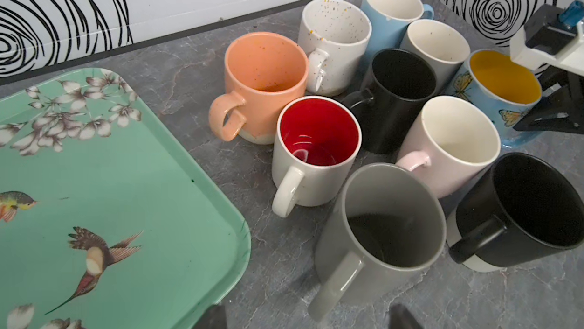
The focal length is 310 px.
Q1. What's the planar correction from the current tool axis to the speckled white mug near column 336, row 30? (in inches)
A1. 1.8 in to the right and 0.7 in up.

Q2. Estimate the distance between the fingertips and the grey mug near column 355, row 253. (in inches)
A2. 5.0 in.

Q3. What is the remaining forward travel for the fingers to reach the orange mug near column 265, row 62? (in inches)
A3. 12.1 in.

Q4. Quick one: lateral offset from the jaws to the black mug near column 520, row 208? (in inches)
A4. 8.8 in to the right.

Q5. To center the gripper on the orange mug near column 265, row 62, go left or right?
A5. Left.

